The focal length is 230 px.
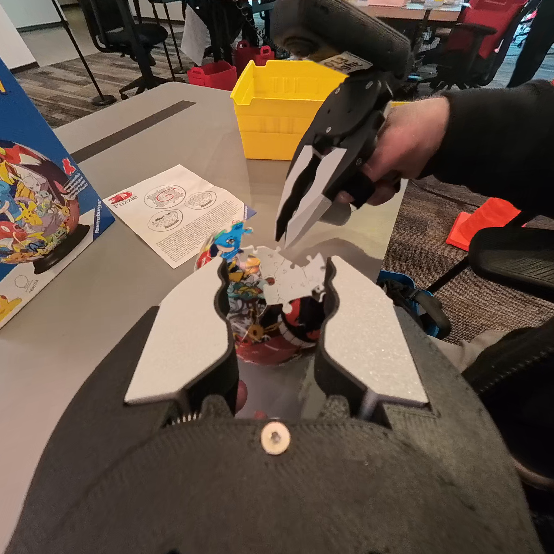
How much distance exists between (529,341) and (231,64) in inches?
146.53

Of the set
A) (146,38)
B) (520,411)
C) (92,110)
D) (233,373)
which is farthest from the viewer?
(92,110)

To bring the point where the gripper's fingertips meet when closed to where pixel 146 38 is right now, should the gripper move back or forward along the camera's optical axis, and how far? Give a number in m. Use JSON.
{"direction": "forward", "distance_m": 1.836}

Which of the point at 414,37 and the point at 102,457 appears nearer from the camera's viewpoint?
the point at 102,457

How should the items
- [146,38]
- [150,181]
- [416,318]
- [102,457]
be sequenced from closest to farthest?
[102,457]
[150,181]
[416,318]
[146,38]

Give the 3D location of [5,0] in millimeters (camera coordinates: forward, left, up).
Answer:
(3075, 3590, 3659)

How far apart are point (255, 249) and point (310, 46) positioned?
0.506 feet

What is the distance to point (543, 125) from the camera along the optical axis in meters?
0.20

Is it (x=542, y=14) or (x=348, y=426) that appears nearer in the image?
(x=348, y=426)

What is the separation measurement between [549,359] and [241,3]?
3504mm

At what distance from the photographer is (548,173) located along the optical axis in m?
0.22

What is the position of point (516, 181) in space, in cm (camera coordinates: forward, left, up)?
(23.3, -24.0, 9.6)

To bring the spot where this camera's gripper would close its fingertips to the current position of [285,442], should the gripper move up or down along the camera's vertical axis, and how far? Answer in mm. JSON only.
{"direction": "down", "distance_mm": 45}

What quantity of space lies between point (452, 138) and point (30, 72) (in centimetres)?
529.9

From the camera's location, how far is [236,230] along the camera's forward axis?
0.509 ft

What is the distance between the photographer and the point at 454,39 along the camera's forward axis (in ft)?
5.34

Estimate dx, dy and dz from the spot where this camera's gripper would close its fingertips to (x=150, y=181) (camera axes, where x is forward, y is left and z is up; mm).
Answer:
(263, 222, 156)

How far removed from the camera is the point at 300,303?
141 millimetres

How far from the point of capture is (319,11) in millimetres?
148

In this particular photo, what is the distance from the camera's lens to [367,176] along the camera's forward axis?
0.700ft

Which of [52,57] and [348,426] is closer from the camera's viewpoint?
[348,426]

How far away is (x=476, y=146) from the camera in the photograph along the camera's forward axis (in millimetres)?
220

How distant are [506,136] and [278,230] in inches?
8.87

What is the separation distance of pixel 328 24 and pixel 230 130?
0.43 metres

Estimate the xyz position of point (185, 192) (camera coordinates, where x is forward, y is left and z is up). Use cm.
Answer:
(38.8, 15.3, 14.0)

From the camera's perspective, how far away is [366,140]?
0.599 ft

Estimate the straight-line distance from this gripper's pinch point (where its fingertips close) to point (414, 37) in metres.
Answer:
1.77
